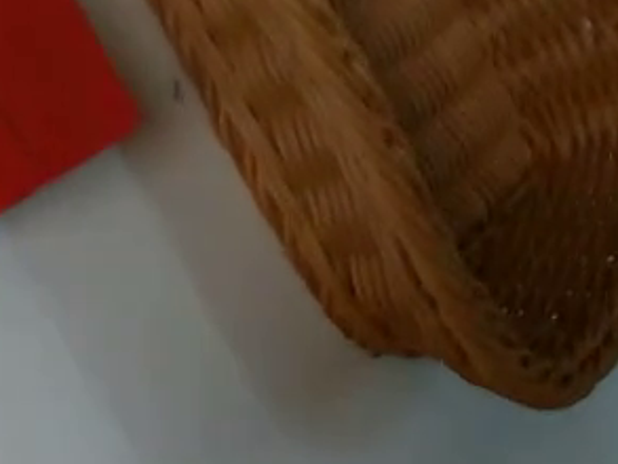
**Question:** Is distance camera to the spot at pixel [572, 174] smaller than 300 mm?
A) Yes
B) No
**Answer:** B) No

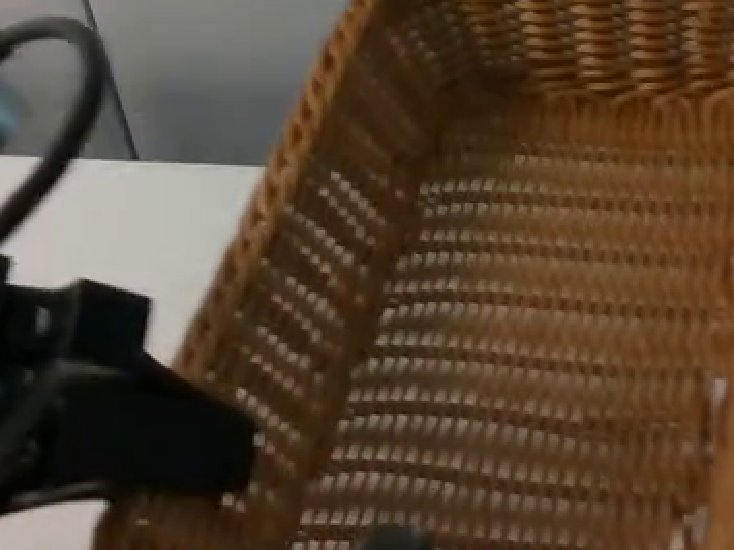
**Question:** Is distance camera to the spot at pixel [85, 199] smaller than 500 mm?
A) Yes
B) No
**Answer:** B) No

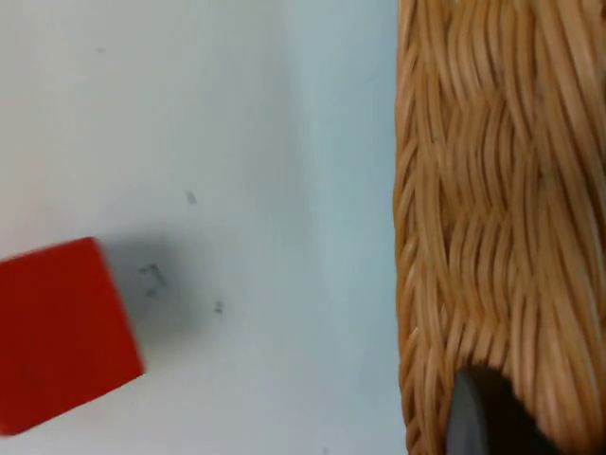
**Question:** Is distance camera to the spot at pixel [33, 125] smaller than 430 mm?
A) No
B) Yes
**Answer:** B) Yes

